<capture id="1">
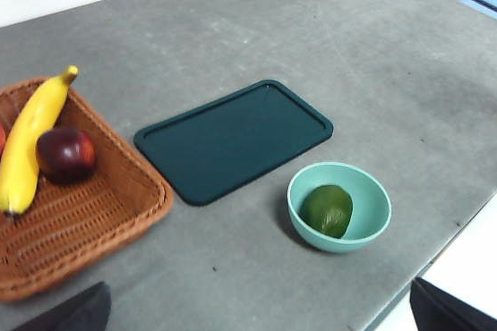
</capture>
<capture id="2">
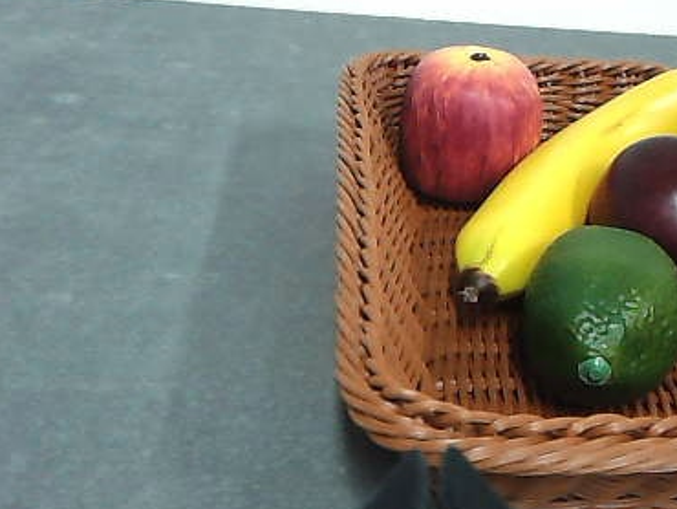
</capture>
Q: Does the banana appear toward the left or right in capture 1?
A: left
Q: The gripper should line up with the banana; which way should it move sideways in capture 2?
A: right
